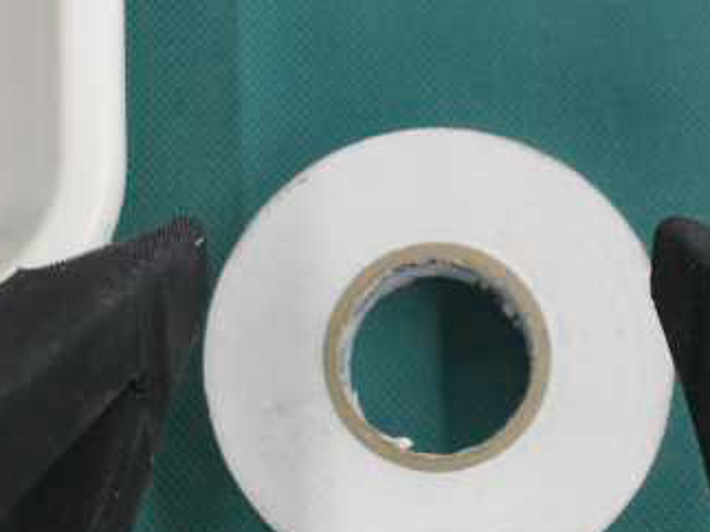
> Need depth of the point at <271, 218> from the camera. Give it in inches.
9.0
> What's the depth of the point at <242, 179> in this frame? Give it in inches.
9.9
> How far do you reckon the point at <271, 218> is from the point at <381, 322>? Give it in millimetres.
30
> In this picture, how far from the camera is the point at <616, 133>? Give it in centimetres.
24.9
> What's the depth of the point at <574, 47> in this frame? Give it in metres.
0.252
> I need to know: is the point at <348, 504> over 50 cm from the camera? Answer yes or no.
No.
